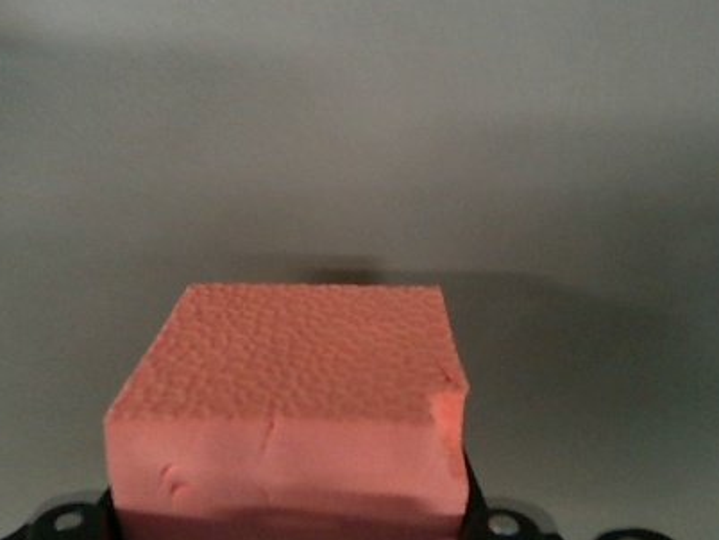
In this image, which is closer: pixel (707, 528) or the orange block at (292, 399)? The orange block at (292, 399)
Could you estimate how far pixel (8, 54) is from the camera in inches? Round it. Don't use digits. Seven inches
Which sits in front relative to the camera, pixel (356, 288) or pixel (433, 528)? Pixel (433, 528)
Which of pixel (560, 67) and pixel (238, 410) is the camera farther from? Pixel (560, 67)
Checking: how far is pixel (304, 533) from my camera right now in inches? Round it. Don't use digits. Five inches
